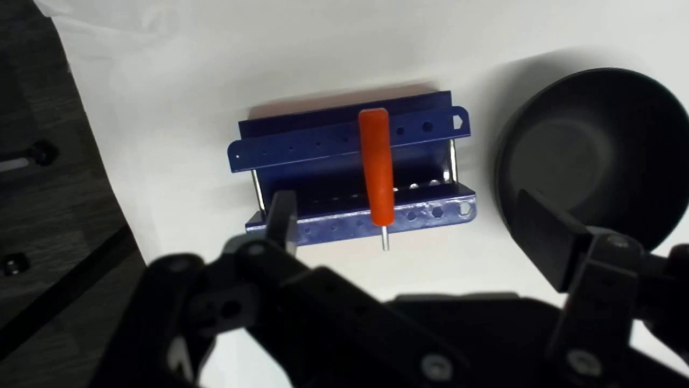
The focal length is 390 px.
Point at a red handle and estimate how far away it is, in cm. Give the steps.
Position in the image: (378, 169)
Opposite edges: (372, 108), (381, 226)
Size in the image = sqrt((381 - 372)^2 + (226 - 108)^2) = 118 px
Physical size ≈ 9.0 cm
Distance = focal length * physical size / size in the image = 390 * 9.0 / 118 = 29.7 cm
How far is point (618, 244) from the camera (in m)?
0.109
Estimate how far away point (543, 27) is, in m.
0.358
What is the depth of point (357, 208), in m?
0.336
